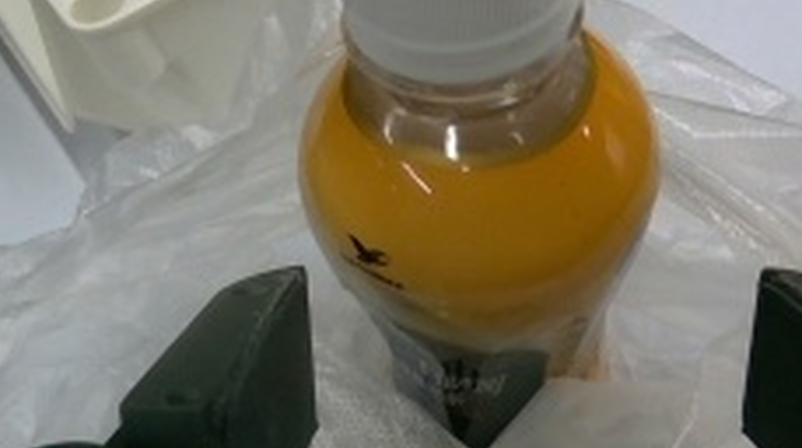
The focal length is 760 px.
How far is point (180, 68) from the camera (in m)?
0.235
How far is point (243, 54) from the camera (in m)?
0.248
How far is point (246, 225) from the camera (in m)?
0.184
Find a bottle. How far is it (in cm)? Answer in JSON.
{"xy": [481, 162], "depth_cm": 10.4}
